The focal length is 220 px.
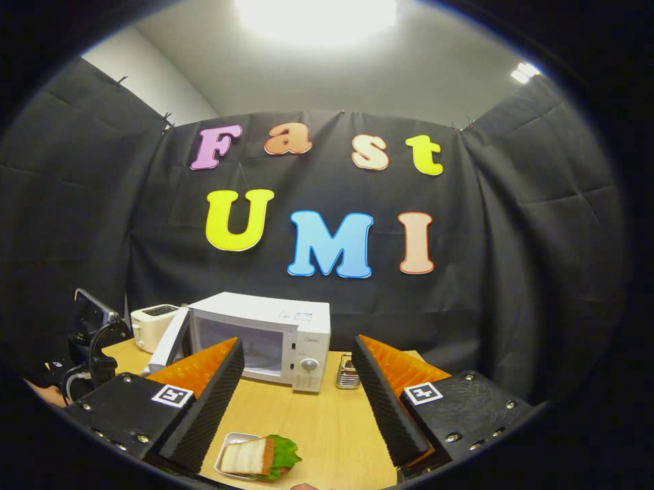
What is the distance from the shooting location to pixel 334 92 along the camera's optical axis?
193.1 centimetres

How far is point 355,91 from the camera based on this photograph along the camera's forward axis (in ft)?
6.164

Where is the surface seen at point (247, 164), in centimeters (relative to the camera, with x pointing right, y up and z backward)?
(-37.8, 45.6, -95.8)

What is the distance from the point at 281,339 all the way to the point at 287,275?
0.380 meters

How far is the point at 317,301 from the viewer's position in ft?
2.861

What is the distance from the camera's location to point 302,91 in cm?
192.1

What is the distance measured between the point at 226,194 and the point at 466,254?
3.872 ft

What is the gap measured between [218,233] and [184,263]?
0.769 feet

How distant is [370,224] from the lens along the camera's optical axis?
936 millimetres

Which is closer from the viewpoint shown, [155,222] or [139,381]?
[139,381]

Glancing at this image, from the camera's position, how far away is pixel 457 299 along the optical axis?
2.780 ft

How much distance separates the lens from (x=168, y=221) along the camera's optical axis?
873mm

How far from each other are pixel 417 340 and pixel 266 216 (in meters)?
0.916

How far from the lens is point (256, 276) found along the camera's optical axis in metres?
0.886

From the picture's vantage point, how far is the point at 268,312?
22.76 inches

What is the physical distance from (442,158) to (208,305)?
130.5 cm

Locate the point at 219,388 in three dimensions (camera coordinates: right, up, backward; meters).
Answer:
(-0.053, -0.086, -0.080)

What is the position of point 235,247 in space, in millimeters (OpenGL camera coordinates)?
(-396, -11, -890)

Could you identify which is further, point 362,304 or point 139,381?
point 362,304

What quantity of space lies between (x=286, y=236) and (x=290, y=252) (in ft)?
0.257
